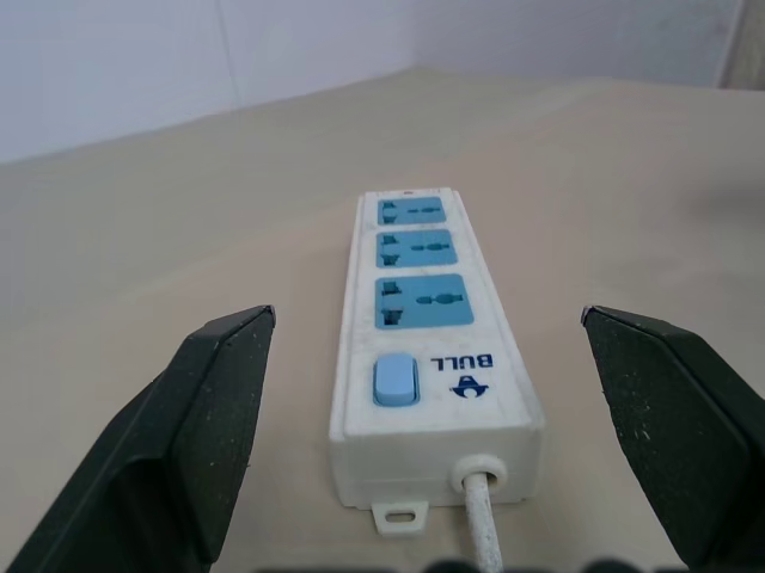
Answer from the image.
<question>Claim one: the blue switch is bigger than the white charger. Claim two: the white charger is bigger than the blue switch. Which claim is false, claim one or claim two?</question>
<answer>Claim one.</answer>
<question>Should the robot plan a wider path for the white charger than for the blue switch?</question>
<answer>Yes.</answer>
